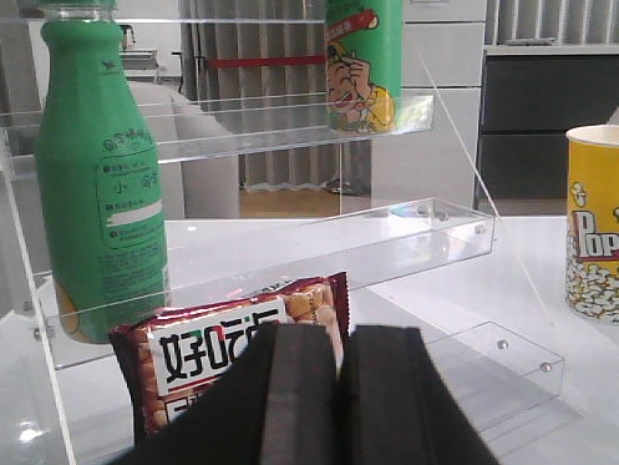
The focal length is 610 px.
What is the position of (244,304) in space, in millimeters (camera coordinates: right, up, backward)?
(-37, -41, -351)

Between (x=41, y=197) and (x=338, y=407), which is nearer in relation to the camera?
(x=338, y=407)

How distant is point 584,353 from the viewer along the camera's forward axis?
532 mm

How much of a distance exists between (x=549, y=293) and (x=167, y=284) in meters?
0.443

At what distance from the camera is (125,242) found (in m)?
0.350

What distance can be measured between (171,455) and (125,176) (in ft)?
0.944

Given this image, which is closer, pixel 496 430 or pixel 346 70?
pixel 496 430

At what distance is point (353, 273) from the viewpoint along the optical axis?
0.429 m

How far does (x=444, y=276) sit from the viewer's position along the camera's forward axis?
71.4 cm

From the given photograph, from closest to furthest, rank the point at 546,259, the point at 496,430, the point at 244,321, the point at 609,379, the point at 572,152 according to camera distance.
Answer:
1. the point at 244,321
2. the point at 496,430
3. the point at 609,379
4. the point at 572,152
5. the point at 546,259

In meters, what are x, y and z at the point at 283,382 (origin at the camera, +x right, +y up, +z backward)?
(-0.004, -0.022, -0.092)

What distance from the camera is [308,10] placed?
21.66 inches

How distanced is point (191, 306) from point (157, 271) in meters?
0.032

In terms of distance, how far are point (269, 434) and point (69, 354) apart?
304mm

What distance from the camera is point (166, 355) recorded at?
327 millimetres

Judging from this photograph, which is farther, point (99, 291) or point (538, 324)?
point (538, 324)

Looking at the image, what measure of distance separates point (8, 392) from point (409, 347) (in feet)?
1.622

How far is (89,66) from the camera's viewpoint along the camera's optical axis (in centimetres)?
32.8

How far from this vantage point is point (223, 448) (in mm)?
74

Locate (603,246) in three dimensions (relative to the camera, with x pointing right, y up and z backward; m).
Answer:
(0.274, -0.013, -0.559)

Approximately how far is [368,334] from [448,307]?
1.799ft

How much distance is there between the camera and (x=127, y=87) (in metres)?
0.347

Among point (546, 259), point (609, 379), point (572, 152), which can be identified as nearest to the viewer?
point (609, 379)
